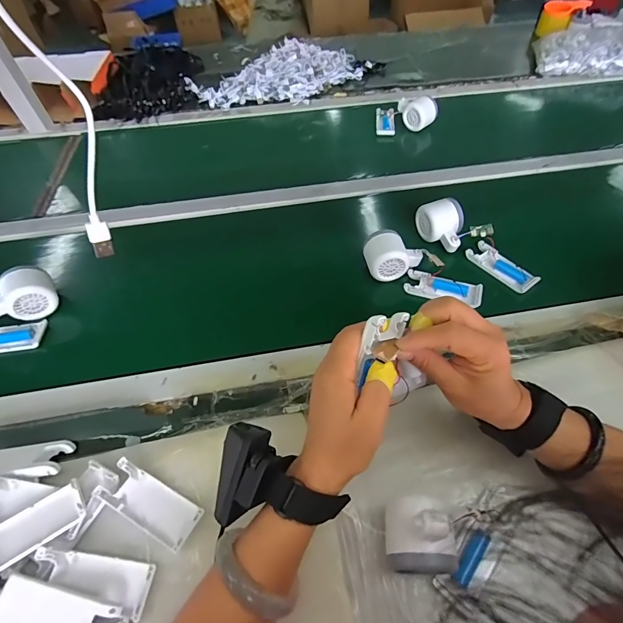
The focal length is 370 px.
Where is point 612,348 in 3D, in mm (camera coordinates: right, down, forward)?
(362, 44, 422)

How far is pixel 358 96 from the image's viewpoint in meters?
0.892

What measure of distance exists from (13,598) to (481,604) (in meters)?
0.388

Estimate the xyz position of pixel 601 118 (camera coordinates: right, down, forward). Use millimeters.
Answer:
(1079, -716, 1296)

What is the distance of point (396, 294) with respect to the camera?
0.563 meters

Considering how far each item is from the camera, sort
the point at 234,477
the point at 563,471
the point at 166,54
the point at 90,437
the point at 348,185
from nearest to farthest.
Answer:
the point at 234,477
the point at 563,471
the point at 90,437
the point at 348,185
the point at 166,54

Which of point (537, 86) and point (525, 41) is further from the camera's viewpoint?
point (525, 41)

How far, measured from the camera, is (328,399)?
0.276 meters

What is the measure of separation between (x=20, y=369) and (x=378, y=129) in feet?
2.477

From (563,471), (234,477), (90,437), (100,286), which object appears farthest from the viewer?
(100,286)

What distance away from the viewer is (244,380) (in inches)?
18.09

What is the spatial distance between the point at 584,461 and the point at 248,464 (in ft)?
0.927

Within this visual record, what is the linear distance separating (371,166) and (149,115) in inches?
20.62

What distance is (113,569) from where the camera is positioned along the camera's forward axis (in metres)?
0.343

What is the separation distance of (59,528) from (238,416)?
0.588ft

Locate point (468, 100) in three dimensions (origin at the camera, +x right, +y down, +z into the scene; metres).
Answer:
(0.396, -0.531, 0.903)

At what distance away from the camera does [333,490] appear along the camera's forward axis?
0.901 ft

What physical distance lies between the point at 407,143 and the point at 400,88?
0.667 ft

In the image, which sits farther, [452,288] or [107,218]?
[107,218]

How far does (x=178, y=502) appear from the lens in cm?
36.6

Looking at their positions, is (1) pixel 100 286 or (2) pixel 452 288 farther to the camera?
(1) pixel 100 286

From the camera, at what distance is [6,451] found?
0.409 metres

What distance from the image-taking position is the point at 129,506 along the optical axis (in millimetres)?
372
